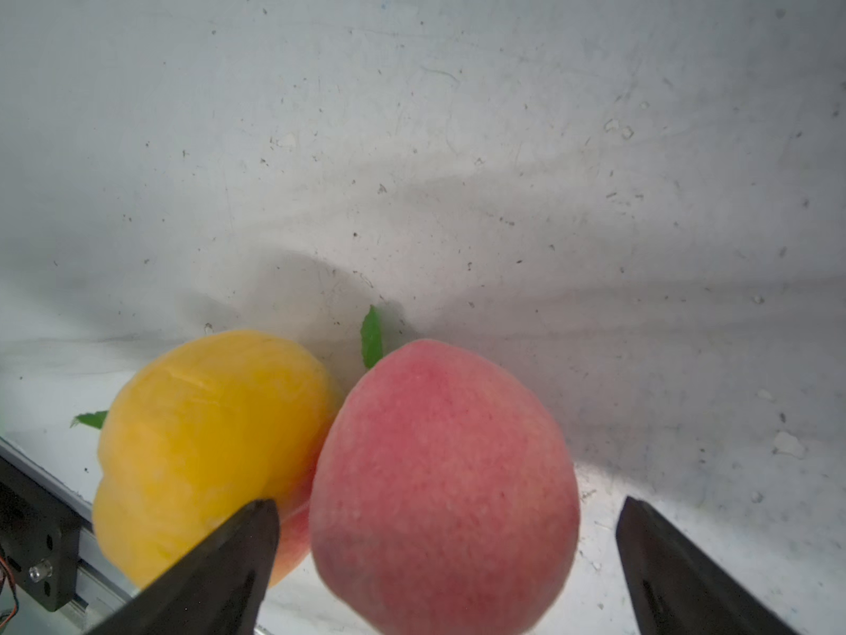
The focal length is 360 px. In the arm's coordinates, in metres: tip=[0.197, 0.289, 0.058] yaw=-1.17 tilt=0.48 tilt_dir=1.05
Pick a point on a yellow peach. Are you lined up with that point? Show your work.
Yellow peach: pixel (201, 440)
Going straight down, the gripper lands at: (452, 520)
Offset right in the image ~ -0.063 m
Offset up in the image ~ 0.020 m
Image right, in the arm's axes = (cos(yaw), sin(yaw)) = (cos(-1.17), sin(-1.17)) = (0.390, -0.921)
Image up, in the arm's axes = (-sin(yaw), cos(yaw)) = (0.921, 0.390)
Move = offset right * image right + offset up * image up = -0.063 * (0.390, -0.921) + 0.020 * (0.921, 0.390) = (-0.006, 0.066) m
New position = tip + move = (0.197, 0.289) + (-0.006, 0.066) = (0.191, 0.355) m
Length of the move = sqrt((-0.006)**2 + 0.066**2) = 0.066 m
Lined up (within 0.02 m)? 0.066 >= 0.02, so no
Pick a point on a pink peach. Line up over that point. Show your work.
Pink peach: pixel (443, 472)
Going straight down, the gripper lands at: (452, 520)
Offset right in the image ~ 0.003 m
Offset up in the image ~ 0.020 m
Image right, in the arm's axes = (cos(yaw), sin(yaw)) = (cos(-1.17), sin(-1.17)) = (0.390, -0.921)
Image up, in the arm's axes = (-sin(yaw), cos(yaw)) = (0.921, 0.390)
Move = offset right * image right + offset up * image up = 0.003 * (0.390, -0.921) + 0.020 * (0.921, 0.390) = (0.020, 0.005) m
New position = tip + move = (0.197, 0.289) + (0.020, 0.005) = (0.217, 0.294) m
Length of the move = sqrt(0.020**2 + 0.005**2) = 0.021 m
Lined up already (within 0.02 m)? 0.021 >= 0.02, so no
